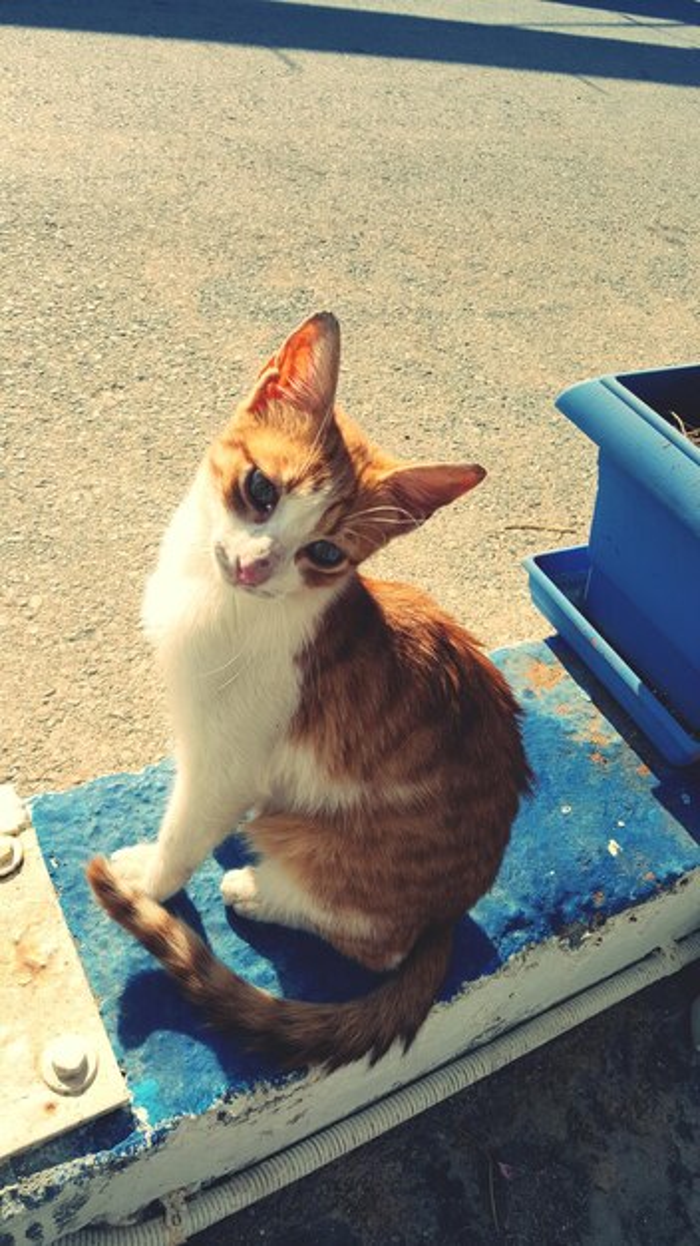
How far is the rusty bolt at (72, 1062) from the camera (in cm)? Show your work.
Endpoints: (69, 1036), (69, 1096)
Actual span ≈ 2.7 cm
Span in pixels = 1096 − 1036 = 60 px
Focal length ≈ 1070 px
Distance = focal length × actual span / span in pixels = 1070 × 2.7 / 60 = 48.1 cm
